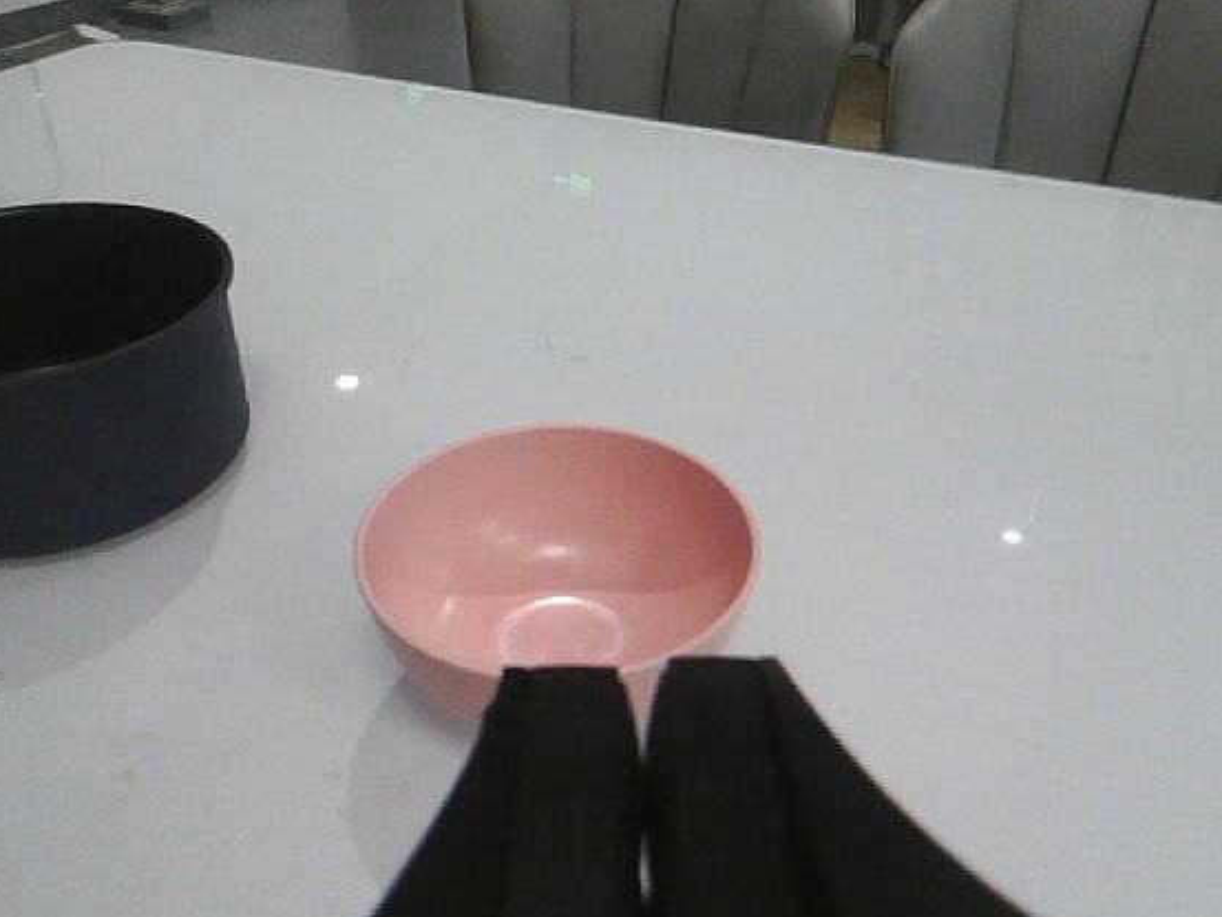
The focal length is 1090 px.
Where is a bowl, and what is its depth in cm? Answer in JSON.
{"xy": [546, 544], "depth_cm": 41.8}
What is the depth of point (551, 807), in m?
0.087
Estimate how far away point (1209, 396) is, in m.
0.560
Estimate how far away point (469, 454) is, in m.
0.407
